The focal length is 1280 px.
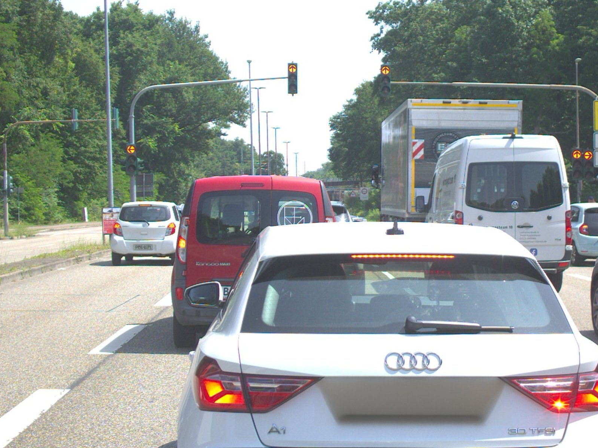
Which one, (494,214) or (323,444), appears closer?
(323,444)

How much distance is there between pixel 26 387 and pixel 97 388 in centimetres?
56

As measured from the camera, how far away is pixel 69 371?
1141cm

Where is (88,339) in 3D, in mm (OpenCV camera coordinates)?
(-2302, 1254, 14049)

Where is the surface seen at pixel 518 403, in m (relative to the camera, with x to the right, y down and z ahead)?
(0.77, 0.63, 4.49)

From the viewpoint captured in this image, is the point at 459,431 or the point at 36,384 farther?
the point at 36,384

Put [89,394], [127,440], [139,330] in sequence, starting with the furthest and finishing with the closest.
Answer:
[139,330], [89,394], [127,440]

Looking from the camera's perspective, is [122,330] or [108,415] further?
[122,330]

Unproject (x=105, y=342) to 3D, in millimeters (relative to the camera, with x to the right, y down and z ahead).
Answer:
(-2067, 1258, 13696)

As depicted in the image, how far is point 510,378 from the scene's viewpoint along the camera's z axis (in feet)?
14.6

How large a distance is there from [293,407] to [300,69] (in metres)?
43.2

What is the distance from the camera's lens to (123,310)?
17.9 metres

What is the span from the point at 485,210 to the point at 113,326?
7500 millimetres

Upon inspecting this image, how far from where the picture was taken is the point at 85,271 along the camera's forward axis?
89.4ft

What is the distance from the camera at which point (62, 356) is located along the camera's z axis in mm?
12543

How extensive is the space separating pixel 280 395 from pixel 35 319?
1232cm

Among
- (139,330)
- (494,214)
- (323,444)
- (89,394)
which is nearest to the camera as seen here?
(323,444)

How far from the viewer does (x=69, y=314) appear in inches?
684

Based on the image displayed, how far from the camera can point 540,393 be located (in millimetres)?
4439

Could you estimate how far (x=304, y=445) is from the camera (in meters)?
4.45

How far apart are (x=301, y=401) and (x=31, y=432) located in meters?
4.41

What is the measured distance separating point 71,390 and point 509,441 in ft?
21.0

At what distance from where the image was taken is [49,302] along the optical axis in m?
19.3
